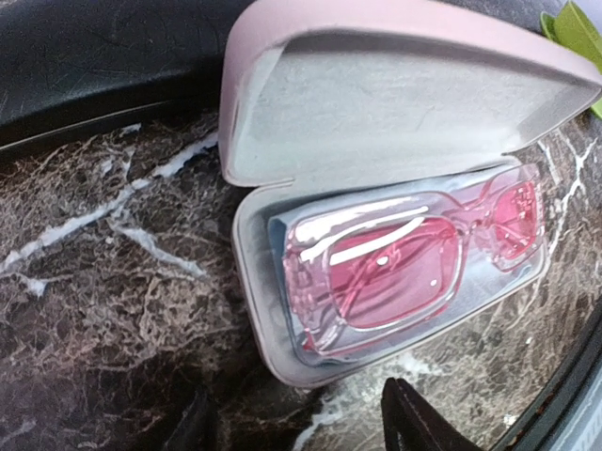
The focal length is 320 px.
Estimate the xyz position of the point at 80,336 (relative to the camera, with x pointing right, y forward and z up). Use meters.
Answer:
(-0.074, 0.091, -0.038)

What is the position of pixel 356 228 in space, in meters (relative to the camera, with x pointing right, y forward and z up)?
(0.020, 0.097, -0.001)

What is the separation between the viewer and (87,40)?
0.076m

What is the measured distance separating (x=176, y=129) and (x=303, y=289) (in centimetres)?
7.8

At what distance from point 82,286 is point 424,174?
13.4cm

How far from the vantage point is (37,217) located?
0.094 m

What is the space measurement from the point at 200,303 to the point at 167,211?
35 mm

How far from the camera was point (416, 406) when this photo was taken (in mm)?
70

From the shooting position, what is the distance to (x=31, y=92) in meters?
0.072

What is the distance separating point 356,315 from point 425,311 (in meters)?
0.028

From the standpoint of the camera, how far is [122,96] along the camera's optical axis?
8.7cm

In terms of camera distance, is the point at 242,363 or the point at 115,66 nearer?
the point at 115,66

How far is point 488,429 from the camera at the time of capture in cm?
12.8

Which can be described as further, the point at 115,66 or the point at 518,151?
the point at 518,151

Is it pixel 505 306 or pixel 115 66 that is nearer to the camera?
pixel 115 66

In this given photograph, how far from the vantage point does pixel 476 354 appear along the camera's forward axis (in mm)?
134

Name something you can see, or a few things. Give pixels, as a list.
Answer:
- open pink case (376, 103)
- pink translucent sunglasses (404, 272)

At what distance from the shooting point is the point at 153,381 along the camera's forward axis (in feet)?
0.314
